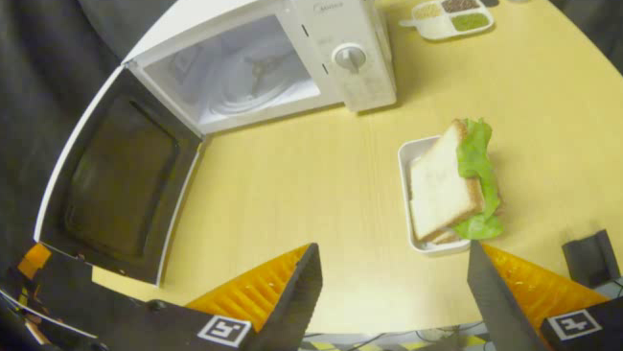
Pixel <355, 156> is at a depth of 0.46m.
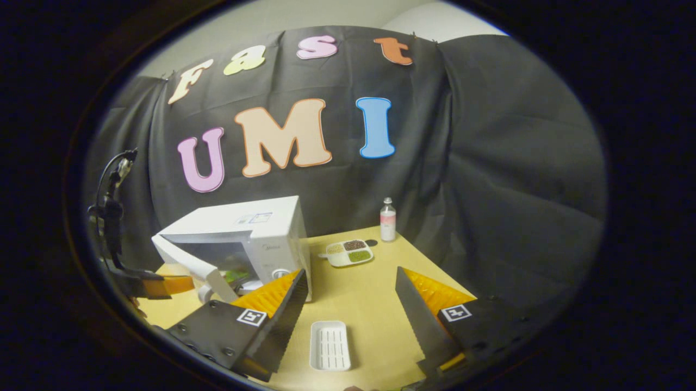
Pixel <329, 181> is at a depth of 0.70m.
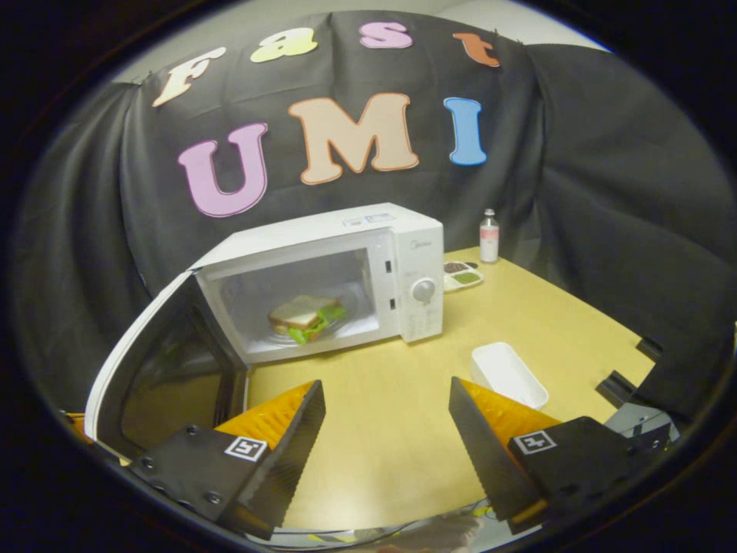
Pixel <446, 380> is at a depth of 0.36m.
